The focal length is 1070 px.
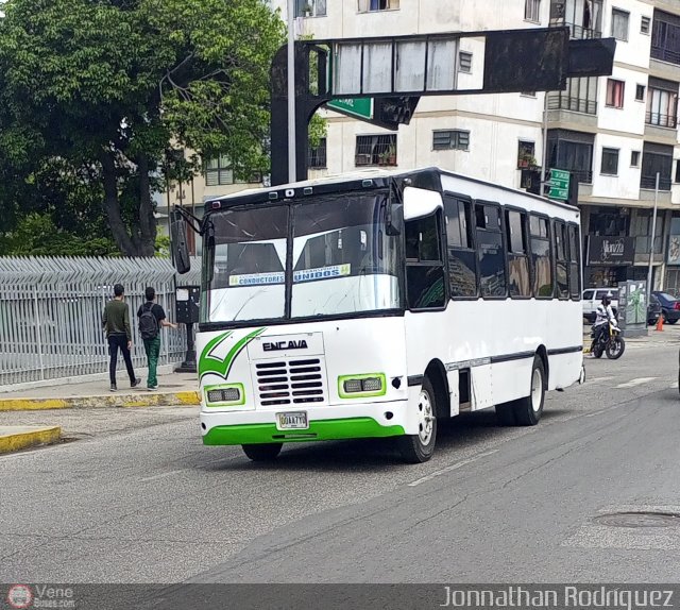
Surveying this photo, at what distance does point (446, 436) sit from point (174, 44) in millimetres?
22111

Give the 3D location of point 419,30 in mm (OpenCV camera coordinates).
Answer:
(3197, -11094, 43188)

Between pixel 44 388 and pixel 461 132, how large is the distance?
2687 cm

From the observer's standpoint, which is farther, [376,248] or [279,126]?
[279,126]

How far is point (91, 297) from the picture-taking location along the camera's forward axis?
72.3 ft

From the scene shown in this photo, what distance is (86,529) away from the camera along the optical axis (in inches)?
331

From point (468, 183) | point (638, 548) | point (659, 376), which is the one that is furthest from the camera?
point (659, 376)

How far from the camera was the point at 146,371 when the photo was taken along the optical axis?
23.4 metres

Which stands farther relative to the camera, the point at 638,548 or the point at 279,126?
the point at 279,126

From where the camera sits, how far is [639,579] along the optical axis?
6598 millimetres

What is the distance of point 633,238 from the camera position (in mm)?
56938

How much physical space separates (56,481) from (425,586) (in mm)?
5625

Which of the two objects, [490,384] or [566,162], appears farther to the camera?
[566,162]

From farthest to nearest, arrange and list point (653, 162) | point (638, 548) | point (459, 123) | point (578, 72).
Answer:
point (653, 162)
point (459, 123)
point (578, 72)
point (638, 548)

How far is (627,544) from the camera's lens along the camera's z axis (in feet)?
24.8

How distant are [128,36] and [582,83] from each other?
25075mm

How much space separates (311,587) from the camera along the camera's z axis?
6.51 meters

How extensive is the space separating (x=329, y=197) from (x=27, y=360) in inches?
443

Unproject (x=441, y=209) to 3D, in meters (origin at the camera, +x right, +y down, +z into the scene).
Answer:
(1.11, -1.04, 11.66)

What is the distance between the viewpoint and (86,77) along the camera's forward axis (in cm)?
3178

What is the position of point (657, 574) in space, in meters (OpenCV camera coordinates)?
(2.00, 1.69, 6.73)

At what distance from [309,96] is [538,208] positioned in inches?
262

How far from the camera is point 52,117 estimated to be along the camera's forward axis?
3344cm
